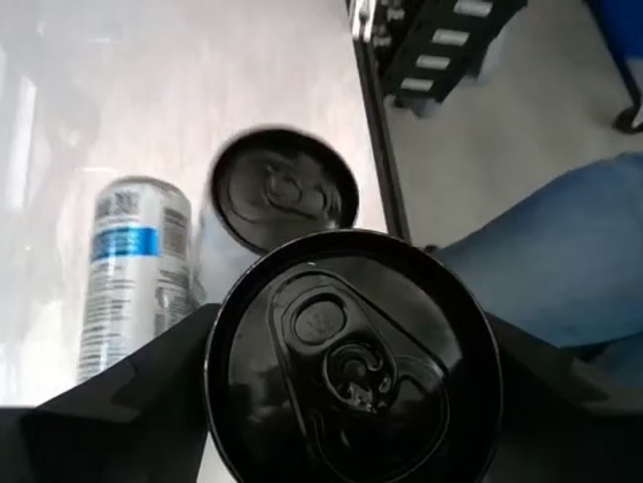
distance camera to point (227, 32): 375 mm
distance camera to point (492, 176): 1503 mm
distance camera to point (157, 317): 218 mm
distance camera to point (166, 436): 68 mm
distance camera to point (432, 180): 1422 mm
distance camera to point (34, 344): 244 mm
